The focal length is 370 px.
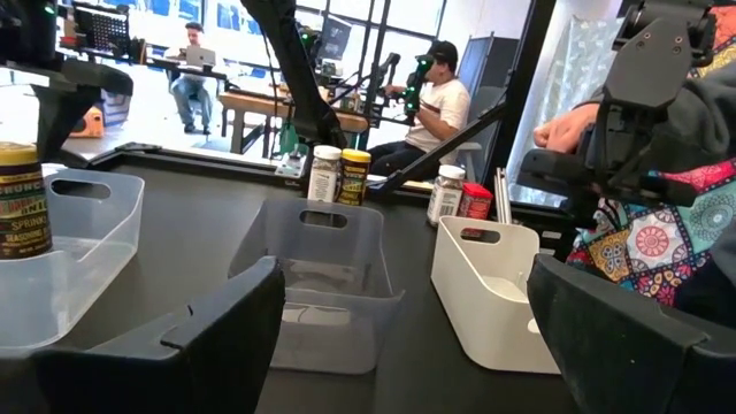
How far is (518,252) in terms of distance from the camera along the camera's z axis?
0.54 m

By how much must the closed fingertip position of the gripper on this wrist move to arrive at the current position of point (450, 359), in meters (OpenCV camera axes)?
(0.071, 0.134, 0.274)

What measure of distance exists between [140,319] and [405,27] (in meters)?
3.23

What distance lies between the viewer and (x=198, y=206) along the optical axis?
1.957 feet

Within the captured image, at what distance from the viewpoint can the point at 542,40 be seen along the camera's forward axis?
27.06 inches

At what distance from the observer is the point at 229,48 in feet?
10.31

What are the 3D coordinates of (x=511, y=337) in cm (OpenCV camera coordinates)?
(13.1, 11.8, 34.7)

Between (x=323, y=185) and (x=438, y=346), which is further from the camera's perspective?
(x=323, y=185)

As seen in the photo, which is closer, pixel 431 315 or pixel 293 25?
pixel 431 315

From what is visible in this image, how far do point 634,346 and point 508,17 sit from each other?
11.906ft

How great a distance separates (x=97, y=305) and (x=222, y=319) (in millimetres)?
377

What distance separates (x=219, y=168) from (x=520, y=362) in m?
0.63

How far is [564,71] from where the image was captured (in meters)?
2.83

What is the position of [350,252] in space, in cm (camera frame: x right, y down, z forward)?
(-2.8, 5.3, 48.4)

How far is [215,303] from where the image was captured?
0.07 meters

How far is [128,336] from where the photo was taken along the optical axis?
0.06 m

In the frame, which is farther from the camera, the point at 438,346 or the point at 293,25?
the point at 293,25

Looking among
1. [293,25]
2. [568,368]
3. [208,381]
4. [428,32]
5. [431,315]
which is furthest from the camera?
[428,32]

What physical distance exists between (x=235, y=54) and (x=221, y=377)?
3.56 metres

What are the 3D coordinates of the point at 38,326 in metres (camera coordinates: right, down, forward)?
(-0.253, 0.087, 0.280)

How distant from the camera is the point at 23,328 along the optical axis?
276 millimetres

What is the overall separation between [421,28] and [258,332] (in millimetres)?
3420

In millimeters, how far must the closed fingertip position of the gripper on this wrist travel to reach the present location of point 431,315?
363

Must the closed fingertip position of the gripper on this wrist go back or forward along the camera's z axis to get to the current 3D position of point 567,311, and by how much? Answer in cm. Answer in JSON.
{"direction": "back", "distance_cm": 2.3}

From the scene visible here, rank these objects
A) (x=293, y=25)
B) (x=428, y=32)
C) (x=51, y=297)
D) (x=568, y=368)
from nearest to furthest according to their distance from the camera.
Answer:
(x=568, y=368) < (x=51, y=297) < (x=293, y=25) < (x=428, y=32)

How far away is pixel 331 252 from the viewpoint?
48.8 centimetres

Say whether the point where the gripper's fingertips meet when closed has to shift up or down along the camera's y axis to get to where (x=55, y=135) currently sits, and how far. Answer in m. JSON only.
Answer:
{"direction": "up", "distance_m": 0.095}
